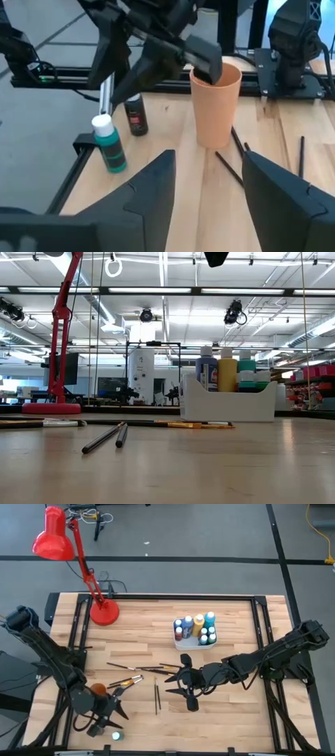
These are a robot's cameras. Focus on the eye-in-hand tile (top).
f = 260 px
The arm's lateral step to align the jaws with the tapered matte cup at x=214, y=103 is 1.0in right.
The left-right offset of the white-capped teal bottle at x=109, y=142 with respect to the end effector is 5.0in left.
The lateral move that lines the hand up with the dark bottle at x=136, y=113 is 4.0in left.
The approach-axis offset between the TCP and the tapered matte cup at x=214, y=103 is 10.3in.
